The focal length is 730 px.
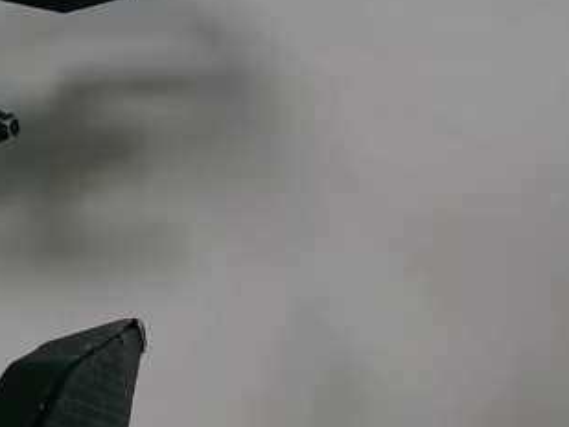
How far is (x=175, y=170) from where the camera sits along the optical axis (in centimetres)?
22.9

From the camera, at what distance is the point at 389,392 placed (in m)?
0.15

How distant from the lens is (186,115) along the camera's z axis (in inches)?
9.75

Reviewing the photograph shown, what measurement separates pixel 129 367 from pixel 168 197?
126 millimetres

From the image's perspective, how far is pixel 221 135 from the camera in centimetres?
23.5

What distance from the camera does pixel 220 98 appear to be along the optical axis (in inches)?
9.82

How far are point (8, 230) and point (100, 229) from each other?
0.04 metres

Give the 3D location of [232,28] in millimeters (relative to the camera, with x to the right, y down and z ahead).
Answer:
(-19, -68, 277)

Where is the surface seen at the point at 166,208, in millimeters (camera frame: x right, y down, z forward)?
(-35, -1, 218)

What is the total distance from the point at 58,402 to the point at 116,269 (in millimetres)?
137

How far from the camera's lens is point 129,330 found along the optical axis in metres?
0.10

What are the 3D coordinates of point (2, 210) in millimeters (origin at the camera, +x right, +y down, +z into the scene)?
(-92, -1, 241)

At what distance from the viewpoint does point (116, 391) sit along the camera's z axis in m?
0.09

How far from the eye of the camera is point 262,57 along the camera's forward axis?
25.9 centimetres

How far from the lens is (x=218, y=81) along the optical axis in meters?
0.26
